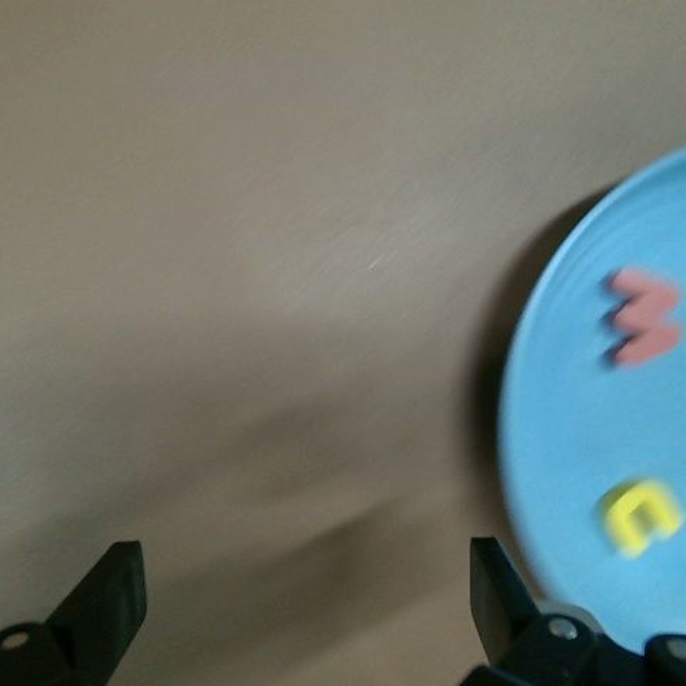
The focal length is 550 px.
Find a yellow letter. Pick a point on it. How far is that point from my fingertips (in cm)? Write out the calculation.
Where the fingertips would meet: at (308, 546), depth ≈ 16.4 cm
Yellow letter: at (638, 508), depth ≈ 20.6 cm
Ahead = object depth − fingertip depth = 20.6 − 16.4 = 4.2 cm
Right of the fingertips ≈ 12.1 cm
Down from the fingertips ≈ 0.1 cm
Total distance = √(ahead² + right² + down²) = √(4.2² + 12.1² + 0.1²) = 12.8 cm
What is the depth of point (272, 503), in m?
0.202
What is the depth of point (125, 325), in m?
0.194
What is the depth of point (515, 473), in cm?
18.8
